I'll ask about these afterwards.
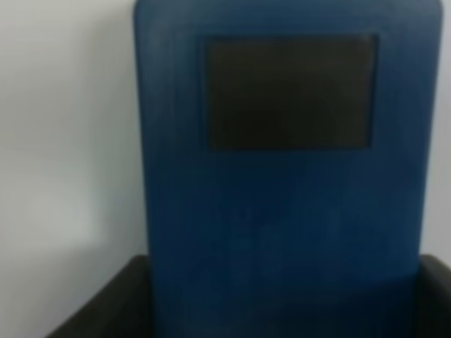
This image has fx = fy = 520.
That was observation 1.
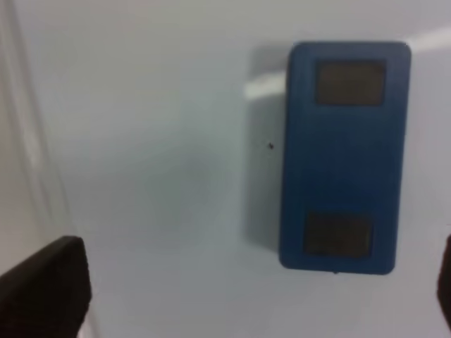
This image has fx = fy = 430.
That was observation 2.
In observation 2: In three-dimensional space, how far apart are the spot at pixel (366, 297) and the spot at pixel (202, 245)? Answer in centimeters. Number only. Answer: 8.4
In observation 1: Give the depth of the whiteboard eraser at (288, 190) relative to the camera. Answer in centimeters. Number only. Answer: 9.7
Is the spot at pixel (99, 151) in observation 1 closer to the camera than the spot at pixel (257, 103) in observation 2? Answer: yes
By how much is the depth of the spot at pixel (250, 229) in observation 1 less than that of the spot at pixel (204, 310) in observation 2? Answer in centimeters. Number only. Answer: 12.4
